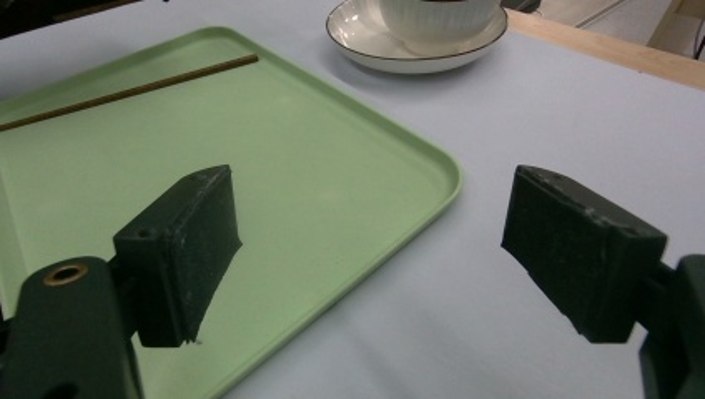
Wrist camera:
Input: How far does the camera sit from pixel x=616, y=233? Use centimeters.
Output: 7.1
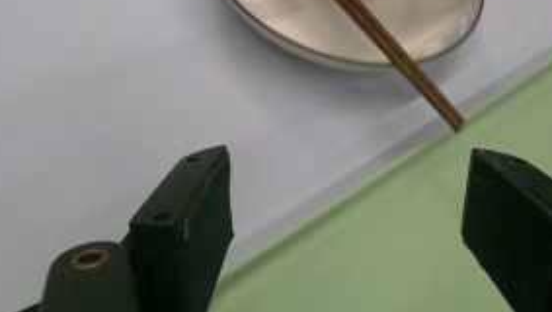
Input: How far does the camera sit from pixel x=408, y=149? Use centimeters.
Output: 24.3
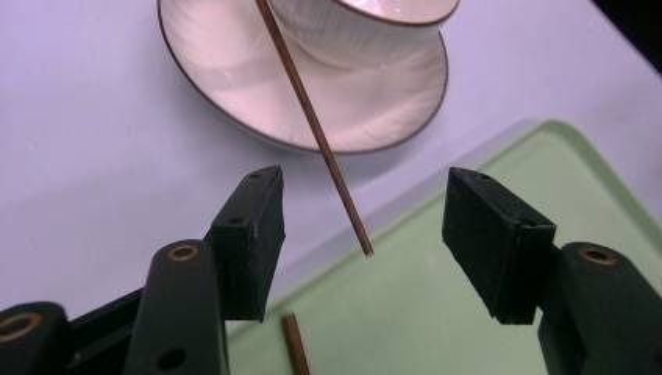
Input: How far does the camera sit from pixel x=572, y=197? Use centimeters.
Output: 26.3
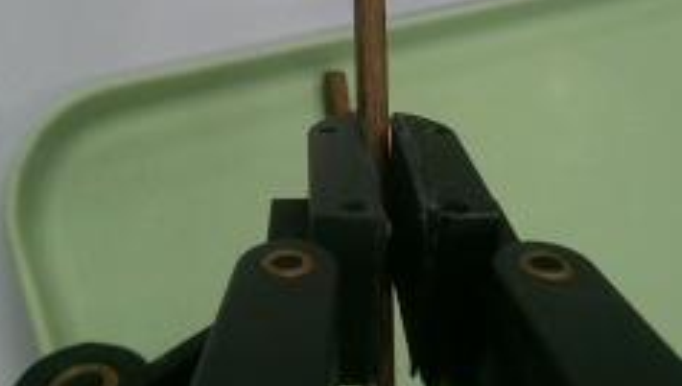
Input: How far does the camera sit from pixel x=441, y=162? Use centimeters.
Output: 9.2
